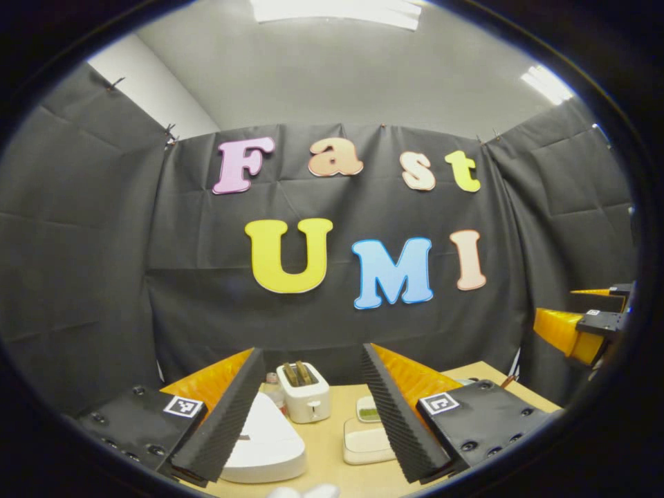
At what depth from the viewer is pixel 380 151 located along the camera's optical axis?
3.312ft

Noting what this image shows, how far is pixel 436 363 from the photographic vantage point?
2.833 feet

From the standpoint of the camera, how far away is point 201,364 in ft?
2.565

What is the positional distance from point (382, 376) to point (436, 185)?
3.719 feet

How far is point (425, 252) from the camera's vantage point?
3.075 ft

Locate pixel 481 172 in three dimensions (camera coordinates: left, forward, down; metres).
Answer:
(-0.931, 1.048, -0.525)

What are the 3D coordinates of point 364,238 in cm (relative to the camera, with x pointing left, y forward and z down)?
(-14.1, 93.8, -5.2)

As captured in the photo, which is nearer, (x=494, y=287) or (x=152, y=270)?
(x=152, y=270)

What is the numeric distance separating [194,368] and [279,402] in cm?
59.8

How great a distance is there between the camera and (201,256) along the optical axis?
0.860 metres

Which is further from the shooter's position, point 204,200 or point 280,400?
point 204,200

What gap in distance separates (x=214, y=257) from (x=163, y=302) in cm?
38.1

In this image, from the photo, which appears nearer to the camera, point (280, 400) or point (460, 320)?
point (280, 400)

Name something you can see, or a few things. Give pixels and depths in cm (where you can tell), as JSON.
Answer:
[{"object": "white toaster", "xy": [303, 392], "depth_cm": 50.1}, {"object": "white rice cooker", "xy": [266, 442]}, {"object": "wooden table", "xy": [326, 432]}]

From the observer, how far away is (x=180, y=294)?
81.7cm

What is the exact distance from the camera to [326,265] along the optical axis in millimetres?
905

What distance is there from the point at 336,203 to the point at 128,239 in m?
0.987

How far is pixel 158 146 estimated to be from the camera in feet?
2.767
